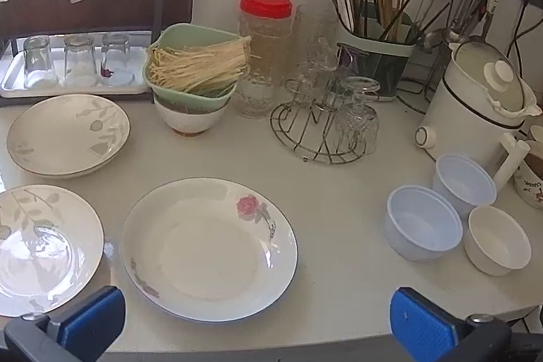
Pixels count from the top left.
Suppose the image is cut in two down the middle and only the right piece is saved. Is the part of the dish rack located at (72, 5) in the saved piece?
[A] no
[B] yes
A
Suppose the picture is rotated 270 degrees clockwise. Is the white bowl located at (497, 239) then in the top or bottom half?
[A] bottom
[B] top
B
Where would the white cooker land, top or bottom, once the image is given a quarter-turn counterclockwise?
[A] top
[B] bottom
A
